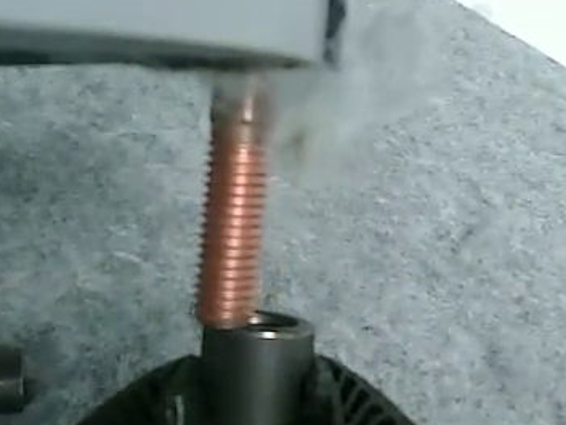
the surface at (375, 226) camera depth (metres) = 0.294
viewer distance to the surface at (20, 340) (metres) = 0.215
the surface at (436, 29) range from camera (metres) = 0.431
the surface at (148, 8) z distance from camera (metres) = 0.063
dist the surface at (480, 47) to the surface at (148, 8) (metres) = 0.395
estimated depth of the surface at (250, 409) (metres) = 0.115
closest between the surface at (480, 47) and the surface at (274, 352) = surface at (274, 352)
